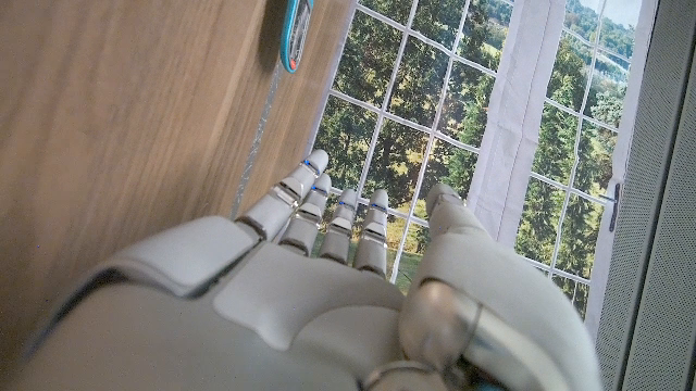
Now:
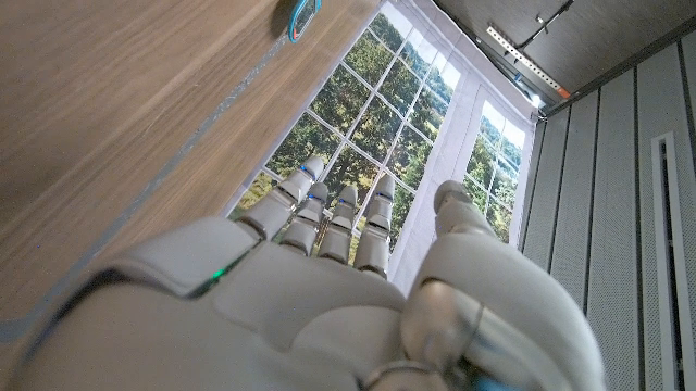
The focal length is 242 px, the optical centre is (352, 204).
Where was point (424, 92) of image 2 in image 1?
[475, 1]
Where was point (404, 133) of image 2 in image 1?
[454, 74]
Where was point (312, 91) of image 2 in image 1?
[332, 64]
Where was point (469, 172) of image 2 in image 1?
[550, 95]
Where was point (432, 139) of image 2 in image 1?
[494, 68]
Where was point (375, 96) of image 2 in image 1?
[409, 36]
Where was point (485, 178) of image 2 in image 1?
[575, 96]
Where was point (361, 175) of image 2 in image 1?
[409, 151]
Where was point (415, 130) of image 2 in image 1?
[469, 64]
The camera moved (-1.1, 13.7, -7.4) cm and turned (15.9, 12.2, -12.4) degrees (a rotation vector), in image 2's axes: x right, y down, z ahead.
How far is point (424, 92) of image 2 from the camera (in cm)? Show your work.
Same point in image 1: (475, 1)
Lens distortion: small, but non-square pixels can throw off triangulation
Estimated depth ≈ 84.8 cm
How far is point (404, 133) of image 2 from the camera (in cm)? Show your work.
Same point in image 1: (454, 74)
Lens distortion: small, but non-square pixels can throw off triangulation
Estimated depth ≈ 76.1 cm
